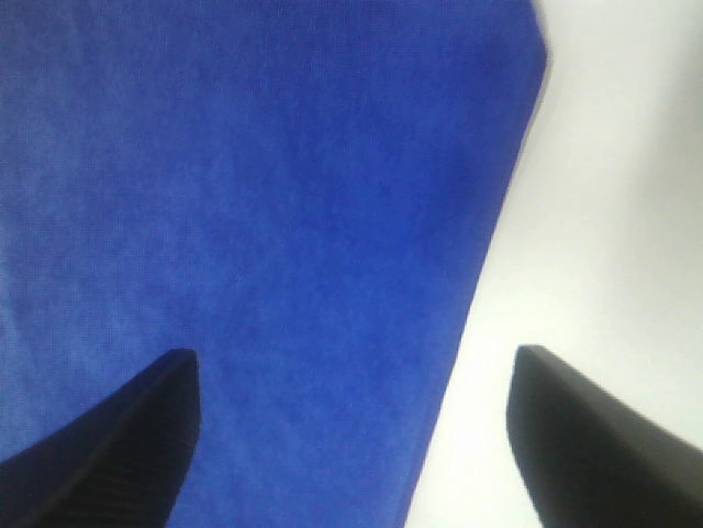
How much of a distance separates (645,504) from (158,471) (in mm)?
78

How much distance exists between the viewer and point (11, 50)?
26.3 centimetres

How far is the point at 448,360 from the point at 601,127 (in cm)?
11.8

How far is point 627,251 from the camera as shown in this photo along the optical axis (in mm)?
221

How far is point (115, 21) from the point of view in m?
0.245

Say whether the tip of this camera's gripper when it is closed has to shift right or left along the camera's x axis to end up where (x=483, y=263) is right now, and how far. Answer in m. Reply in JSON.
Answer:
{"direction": "right", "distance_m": 0.057}

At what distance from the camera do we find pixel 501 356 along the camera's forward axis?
9.74 inches

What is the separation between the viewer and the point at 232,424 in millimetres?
297

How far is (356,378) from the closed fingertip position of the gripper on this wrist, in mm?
153

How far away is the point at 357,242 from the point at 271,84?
78 mm

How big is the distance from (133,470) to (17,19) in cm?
25.0

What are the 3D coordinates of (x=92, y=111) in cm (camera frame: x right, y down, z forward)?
(-12.2, -6.3, 26.2)

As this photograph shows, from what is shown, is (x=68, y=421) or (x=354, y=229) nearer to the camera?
(x=354, y=229)

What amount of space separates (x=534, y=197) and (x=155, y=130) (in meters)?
0.172

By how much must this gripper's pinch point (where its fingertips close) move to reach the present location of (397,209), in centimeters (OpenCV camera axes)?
(2.0, -4.7, 11.8)

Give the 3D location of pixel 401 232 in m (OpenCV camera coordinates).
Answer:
(0.022, -0.005, 0.241)

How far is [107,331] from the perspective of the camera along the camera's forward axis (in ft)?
0.985

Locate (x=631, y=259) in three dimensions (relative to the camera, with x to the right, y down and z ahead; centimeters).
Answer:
(11.2, 0.6, 22.1)

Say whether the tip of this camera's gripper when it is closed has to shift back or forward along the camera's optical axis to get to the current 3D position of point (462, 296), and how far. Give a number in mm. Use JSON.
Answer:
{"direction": "forward", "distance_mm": 123}

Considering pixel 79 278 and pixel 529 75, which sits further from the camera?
pixel 79 278

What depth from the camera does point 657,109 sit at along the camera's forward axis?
20.4 centimetres

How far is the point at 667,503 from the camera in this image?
0.218ft

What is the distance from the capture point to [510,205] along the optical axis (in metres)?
0.227

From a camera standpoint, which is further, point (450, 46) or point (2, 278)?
point (2, 278)
